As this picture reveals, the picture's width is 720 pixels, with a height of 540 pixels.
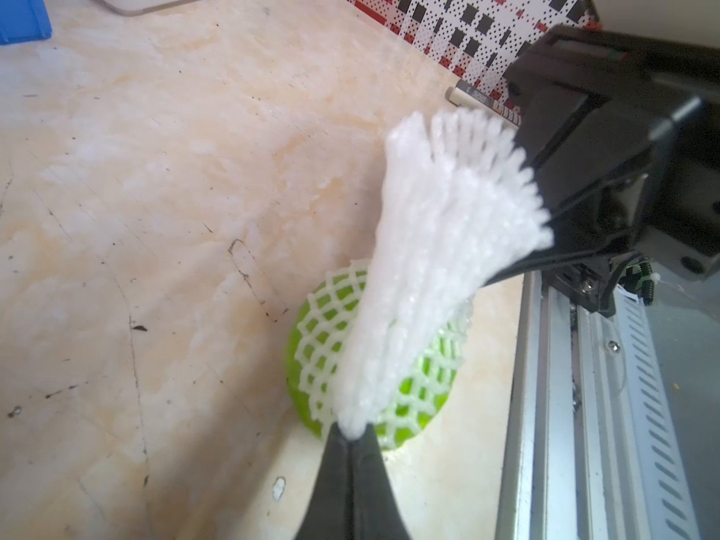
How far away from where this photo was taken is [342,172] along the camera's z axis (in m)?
0.264

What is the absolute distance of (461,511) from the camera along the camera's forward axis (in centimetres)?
15.8

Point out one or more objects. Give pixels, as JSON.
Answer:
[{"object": "net", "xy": [437, 224]}, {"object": "fruit", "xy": [430, 374]}]

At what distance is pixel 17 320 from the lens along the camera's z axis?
0.128m

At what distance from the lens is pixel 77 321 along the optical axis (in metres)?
0.136

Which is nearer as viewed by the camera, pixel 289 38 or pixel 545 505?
pixel 545 505

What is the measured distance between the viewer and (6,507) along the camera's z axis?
0.331ft

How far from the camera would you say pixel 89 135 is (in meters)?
0.189

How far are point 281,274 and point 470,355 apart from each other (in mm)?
137

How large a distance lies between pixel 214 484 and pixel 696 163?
212 millimetres

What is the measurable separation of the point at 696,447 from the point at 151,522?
0.361 m

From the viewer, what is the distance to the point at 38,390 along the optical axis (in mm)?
119

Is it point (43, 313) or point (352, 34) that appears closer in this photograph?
point (43, 313)

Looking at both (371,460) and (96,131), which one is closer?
(371,460)

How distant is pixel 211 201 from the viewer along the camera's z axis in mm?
197

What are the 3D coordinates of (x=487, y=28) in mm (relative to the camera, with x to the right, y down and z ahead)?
(213, -382, 516)

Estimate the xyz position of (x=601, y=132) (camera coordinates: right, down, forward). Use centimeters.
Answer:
(8.3, -4.4, 10.8)

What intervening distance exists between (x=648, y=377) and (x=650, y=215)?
0.703ft
